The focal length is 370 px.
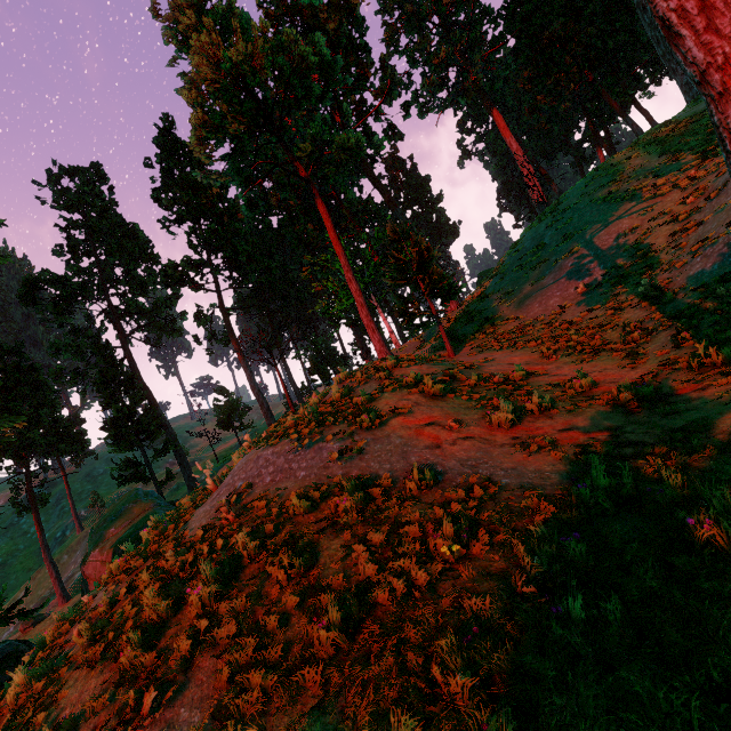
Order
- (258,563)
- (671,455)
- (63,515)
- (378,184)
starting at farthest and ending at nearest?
1. (63,515)
2. (378,184)
3. (258,563)
4. (671,455)

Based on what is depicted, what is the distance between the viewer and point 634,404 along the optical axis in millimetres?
6867

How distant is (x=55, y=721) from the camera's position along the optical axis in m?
4.70

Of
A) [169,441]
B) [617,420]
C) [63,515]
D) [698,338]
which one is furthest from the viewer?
[63,515]

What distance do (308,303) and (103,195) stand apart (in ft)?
112

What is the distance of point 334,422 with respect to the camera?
27.5 ft

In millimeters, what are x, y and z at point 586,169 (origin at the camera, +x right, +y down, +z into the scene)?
(48035, -42574, 79438)

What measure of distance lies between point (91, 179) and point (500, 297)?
42541mm

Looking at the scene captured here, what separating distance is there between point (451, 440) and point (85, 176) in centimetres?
4855

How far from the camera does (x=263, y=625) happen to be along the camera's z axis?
163 inches

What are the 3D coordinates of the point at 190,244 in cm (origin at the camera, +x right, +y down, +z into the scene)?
(-1656, -1138, 3453)

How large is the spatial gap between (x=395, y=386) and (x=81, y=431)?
39184 millimetres

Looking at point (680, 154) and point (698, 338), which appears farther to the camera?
point (680, 154)

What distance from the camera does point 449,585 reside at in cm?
384

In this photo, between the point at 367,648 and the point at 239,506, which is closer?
the point at 367,648

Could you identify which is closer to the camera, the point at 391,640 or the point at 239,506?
the point at 391,640

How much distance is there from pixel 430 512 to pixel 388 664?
207cm

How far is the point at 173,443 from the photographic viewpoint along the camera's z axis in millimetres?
31703

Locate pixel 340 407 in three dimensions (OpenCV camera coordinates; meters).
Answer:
(-0.62, 1.05, 9.23)

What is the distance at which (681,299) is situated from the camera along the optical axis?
33.4 ft

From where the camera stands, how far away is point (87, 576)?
53.8 feet

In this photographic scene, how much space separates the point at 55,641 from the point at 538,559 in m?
10.6

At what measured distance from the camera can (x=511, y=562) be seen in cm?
385
